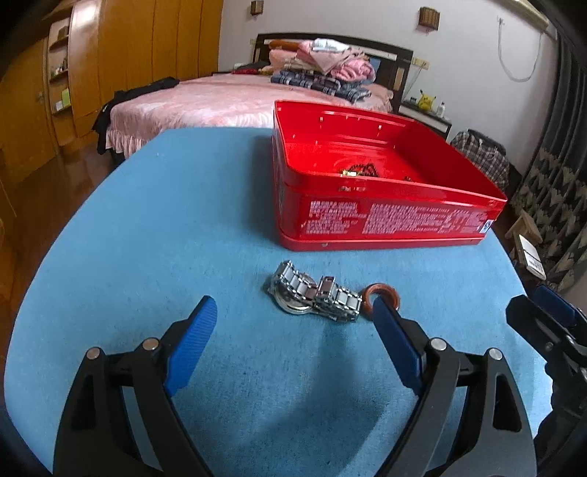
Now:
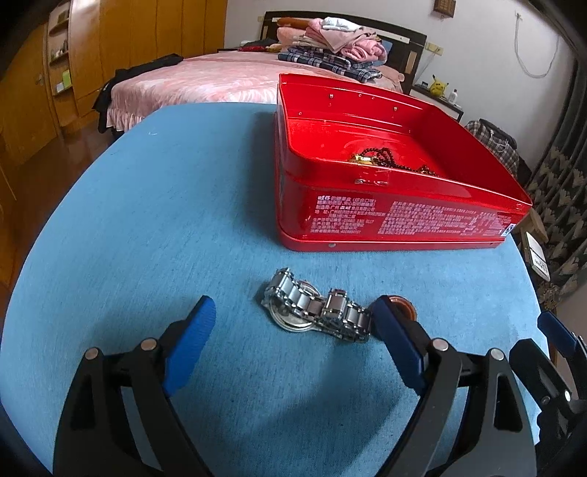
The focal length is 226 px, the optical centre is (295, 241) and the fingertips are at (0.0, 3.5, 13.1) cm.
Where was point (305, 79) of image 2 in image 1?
[298, 105]
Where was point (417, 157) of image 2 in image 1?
[400, 169]
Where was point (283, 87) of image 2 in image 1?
[278, 114]
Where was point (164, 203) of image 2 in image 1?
[174, 216]
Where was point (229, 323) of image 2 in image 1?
[240, 311]
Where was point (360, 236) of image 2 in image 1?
[347, 236]
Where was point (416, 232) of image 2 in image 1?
[396, 231]
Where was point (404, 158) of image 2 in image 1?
[389, 171]
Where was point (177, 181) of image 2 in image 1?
[185, 197]
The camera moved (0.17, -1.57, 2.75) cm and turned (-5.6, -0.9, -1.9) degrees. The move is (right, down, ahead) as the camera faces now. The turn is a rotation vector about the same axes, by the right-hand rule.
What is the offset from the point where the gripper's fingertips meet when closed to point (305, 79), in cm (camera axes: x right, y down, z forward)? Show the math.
In image 1: (298, 105)
Lens distortion: too large to triangulate
Estimated depth ≈ 23.3 cm
Right of the camera ≈ 1.2 cm
Down from the camera ≈ -20.5 cm
From the fingertips = (right, down, depth) - fingertips = (1.2, -20.5, 23.3) - (0.0, 3.5, 13.1) = (1.2, -24.0, 10.2) cm
If I closed now, would that point be between the fingertips? no
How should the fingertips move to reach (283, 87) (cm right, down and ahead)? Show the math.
In image 1: (278, 114)
Lens distortion: too large to triangulate
Estimated depth ≈ 24.1 cm
Right of the camera ≈ -1.6 cm
Down from the camera ≈ -19.6 cm
From the fingertips = (right, down, depth) - fingertips = (-1.6, -19.6, 24.1) - (0.0, 3.5, 13.1) = (-1.6, -23.1, 11.0) cm
If I closed now, would that point be between the fingertips? no
